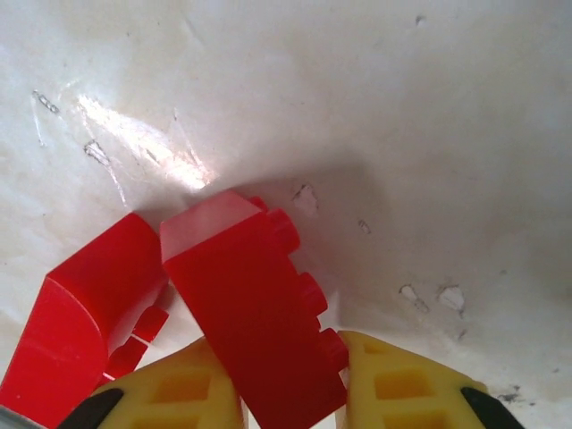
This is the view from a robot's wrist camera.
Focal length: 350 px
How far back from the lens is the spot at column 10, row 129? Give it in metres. 0.090
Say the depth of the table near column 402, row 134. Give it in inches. 3.1
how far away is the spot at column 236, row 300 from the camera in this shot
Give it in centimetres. 6.6
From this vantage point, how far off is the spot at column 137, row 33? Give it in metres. 0.077
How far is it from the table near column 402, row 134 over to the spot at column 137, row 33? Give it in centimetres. 6.3
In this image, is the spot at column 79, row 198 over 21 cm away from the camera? nope
